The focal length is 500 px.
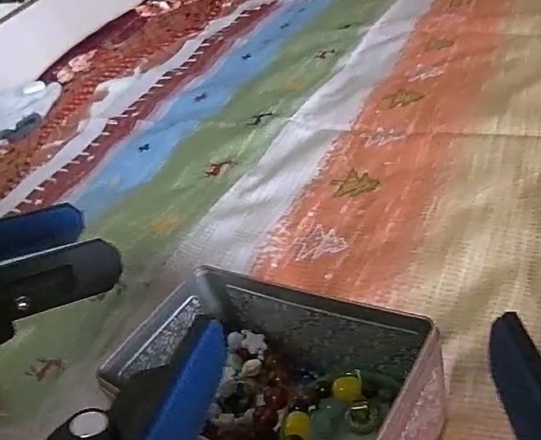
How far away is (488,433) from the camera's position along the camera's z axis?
0.210 metres

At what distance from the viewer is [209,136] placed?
53.8 centimetres

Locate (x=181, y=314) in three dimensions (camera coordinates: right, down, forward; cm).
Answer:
(-5.1, 5.2, 27.2)

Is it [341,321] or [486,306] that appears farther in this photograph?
[486,306]

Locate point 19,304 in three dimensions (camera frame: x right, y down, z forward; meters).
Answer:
(-0.080, 0.026, 0.142)

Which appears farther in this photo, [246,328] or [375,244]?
[375,244]

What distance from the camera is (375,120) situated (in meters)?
0.467

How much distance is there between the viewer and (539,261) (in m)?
0.281

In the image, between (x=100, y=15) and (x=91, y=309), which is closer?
(x=91, y=309)

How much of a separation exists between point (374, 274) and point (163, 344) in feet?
0.470

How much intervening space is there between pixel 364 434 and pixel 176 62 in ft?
2.235

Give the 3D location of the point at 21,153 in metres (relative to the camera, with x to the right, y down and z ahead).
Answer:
(-0.378, -0.094, 0.682)

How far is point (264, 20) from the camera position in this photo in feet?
2.655

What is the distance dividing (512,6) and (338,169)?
15.62 inches

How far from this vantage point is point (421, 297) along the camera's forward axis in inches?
11.59

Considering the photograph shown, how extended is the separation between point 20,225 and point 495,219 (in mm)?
293

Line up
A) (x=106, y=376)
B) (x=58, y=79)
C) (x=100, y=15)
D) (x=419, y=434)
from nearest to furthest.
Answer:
(x=419, y=434), (x=106, y=376), (x=58, y=79), (x=100, y=15)

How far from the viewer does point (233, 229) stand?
397 mm

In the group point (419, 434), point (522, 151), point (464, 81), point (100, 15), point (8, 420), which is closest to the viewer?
point (419, 434)

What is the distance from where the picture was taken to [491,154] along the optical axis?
0.373 meters

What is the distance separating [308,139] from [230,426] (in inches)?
11.68

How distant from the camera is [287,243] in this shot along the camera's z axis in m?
0.372

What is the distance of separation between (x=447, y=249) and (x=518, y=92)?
21.7 cm
